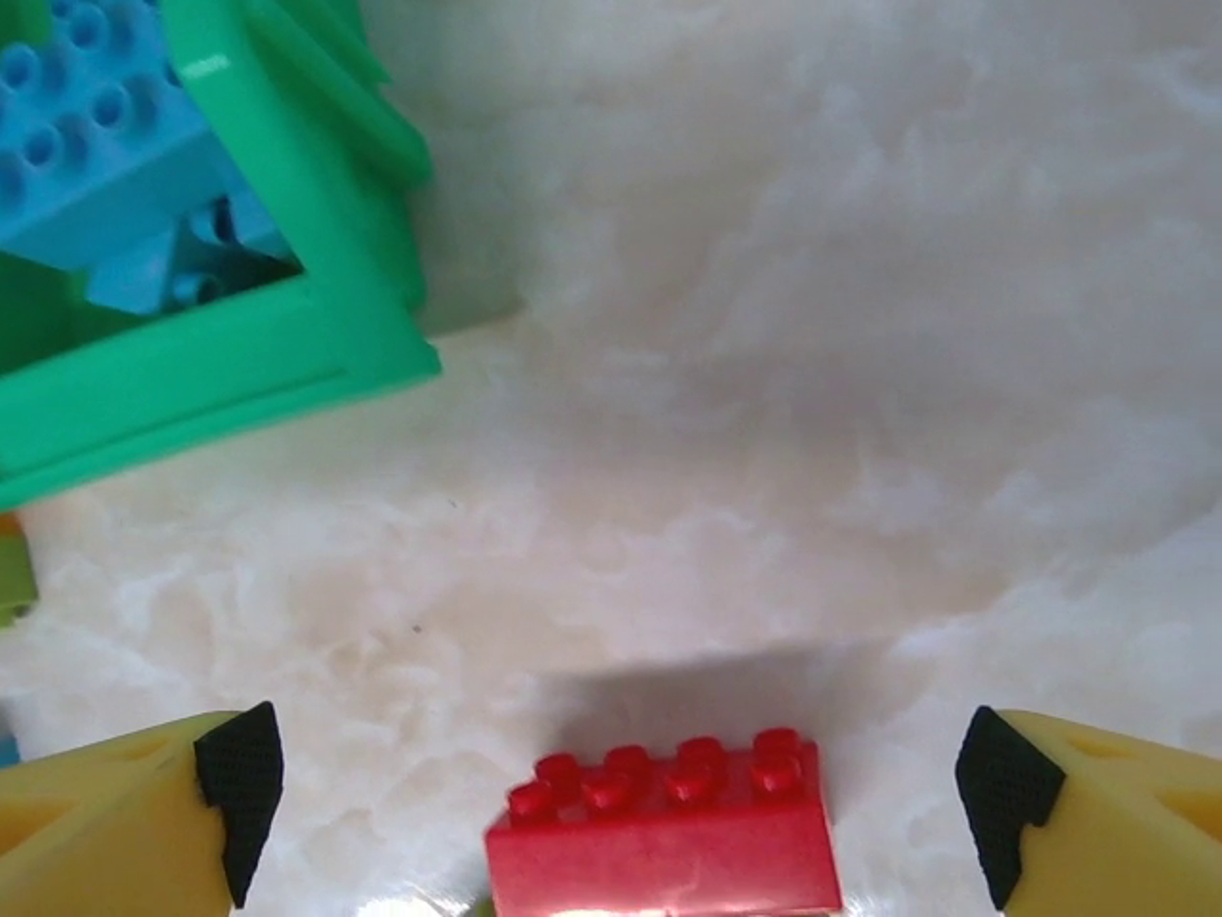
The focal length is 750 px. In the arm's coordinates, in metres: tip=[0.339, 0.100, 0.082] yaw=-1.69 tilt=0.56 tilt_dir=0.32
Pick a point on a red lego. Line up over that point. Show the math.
Red lego: pixel (711, 830)
Where the gripper would land: (700, 644)
Offset right in the picture ~ 0.006 m
Offset up in the picture ~ -0.026 m
Picture right, in the arm's axes = (cos(yaw), sin(yaw)) = (cos(-1.69), sin(-1.69)) = (-0.119, -0.993)
Picture up, in the arm's axes = (-sin(yaw), cos(yaw)) = (0.993, -0.119)
Move = offset right * picture right + offset up * picture up = 0.006 * (-0.119, -0.993) + (-0.026) * (0.993, -0.119) = (-0.027, -0.003) m
New position = tip + move = (0.339, 0.100) + (-0.027, -0.003) = (0.312, 0.097) m
Distance to move = sqrt((-0.027)**2 + (-0.003)**2) = 0.027 m
Lined up before moving (within 0.02 m)? 0.027 >= 0.02, so no
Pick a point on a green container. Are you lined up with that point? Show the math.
Green container: pixel (107, 390)
Where the gripper would land: (700, 644)
Offset right in the picture ~ -0.114 m
Offset up in the picture ~ 0.055 m
Picture right, in the arm's axes = (cos(yaw), sin(yaw)) = (cos(-1.69), sin(-1.69)) = (-0.119, -0.993)
Picture up, in the arm's axes = (-sin(yaw), cos(yaw)) = (0.993, -0.119)
Move = offset right * picture right + offset up * picture up = -0.114 * (-0.119, -0.993) + 0.055 * (0.993, -0.119) = (0.068, 0.107) m
New position = tip + move = (0.339, 0.100) + (0.068, 0.107) = (0.407, 0.207) m
Distance to move = sqrt(0.068**2 + 0.107**2) = 0.127 m
Lined up (within 0.02 m)? 0.127 >= 0.02, so no
